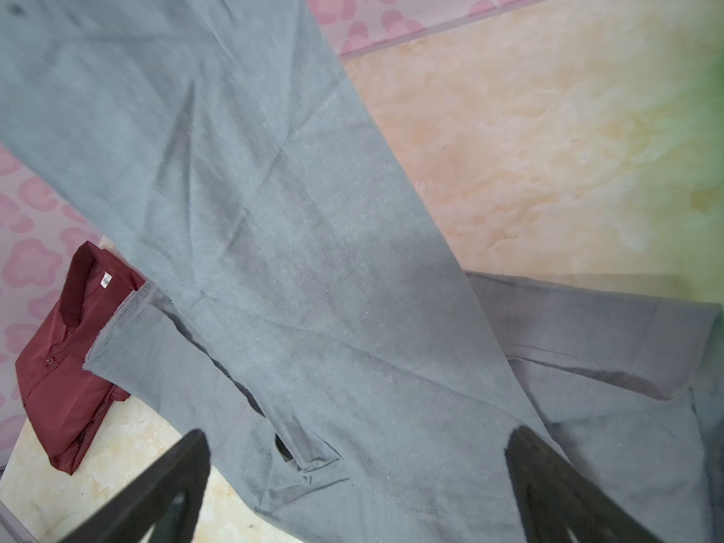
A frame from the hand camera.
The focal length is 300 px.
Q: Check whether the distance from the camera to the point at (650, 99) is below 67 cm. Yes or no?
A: Yes.
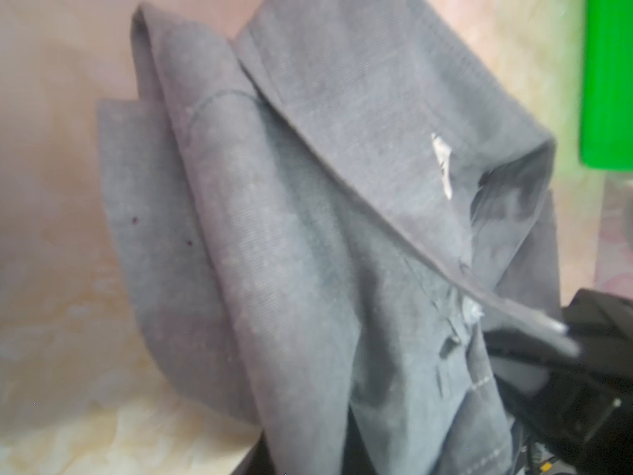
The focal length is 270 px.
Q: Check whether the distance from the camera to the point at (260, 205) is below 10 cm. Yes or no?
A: Yes.
